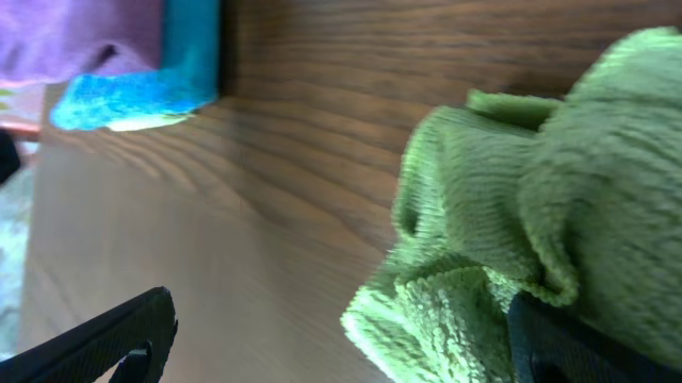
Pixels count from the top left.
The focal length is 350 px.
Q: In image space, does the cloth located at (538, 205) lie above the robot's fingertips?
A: yes
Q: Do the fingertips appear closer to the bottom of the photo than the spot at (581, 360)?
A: no
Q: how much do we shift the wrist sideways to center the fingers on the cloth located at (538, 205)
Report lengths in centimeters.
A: 5.0 centimeters right
